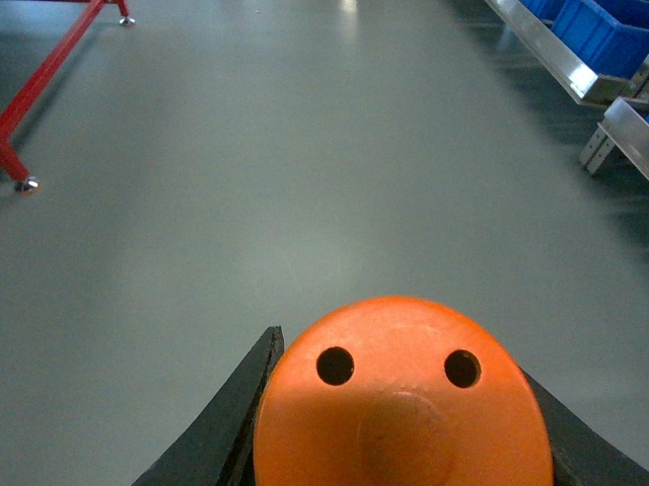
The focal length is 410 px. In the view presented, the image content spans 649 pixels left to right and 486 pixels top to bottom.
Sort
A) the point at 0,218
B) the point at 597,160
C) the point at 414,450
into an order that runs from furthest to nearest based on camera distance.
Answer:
the point at 597,160, the point at 0,218, the point at 414,450

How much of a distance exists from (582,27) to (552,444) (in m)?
1.942

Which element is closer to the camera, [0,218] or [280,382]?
[280,382]

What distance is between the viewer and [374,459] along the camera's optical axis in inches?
2.38

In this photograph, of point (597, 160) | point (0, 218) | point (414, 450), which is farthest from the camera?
point (597, 160)

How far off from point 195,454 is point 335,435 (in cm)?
2.2

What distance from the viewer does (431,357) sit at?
65 mm

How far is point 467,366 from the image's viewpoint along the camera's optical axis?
6.8 cm

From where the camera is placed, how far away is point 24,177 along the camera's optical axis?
1.415 m

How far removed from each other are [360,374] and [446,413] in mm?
15

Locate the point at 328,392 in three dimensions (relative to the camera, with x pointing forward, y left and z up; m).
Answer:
(0.064, 0.001, -0.022)

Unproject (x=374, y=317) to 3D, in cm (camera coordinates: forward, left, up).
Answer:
(6.8, -0.7, -1.1)

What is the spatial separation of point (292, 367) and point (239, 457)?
16 mm

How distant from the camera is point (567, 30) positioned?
5.258 feet

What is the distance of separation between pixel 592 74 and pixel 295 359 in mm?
1795

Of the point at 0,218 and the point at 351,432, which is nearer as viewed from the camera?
the point at 351,432

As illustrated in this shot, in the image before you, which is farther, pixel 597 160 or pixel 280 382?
pixel 597 160

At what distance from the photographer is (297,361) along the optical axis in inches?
2.64

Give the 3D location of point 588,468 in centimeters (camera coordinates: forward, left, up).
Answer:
(6.1, -3.9, -3.3)

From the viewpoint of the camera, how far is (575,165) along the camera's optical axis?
1.710 m

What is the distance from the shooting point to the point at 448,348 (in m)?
0.066

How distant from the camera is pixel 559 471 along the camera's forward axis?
62 millimetres

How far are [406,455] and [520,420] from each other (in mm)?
19
